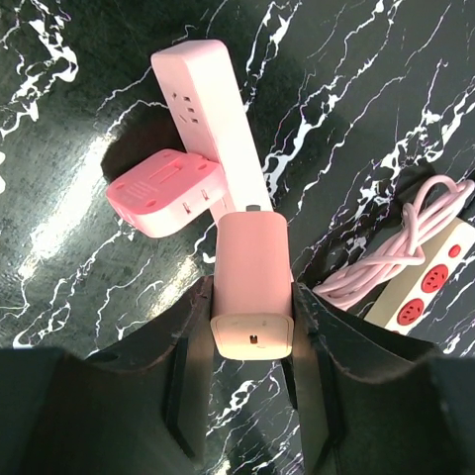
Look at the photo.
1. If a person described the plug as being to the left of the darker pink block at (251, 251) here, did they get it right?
yes
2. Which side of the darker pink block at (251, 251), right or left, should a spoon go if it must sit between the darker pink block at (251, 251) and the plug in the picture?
left
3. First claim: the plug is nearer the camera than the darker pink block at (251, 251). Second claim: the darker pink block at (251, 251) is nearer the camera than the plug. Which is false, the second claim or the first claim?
the first claim
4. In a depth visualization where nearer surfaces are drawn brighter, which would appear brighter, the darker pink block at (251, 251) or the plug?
the darker pink block
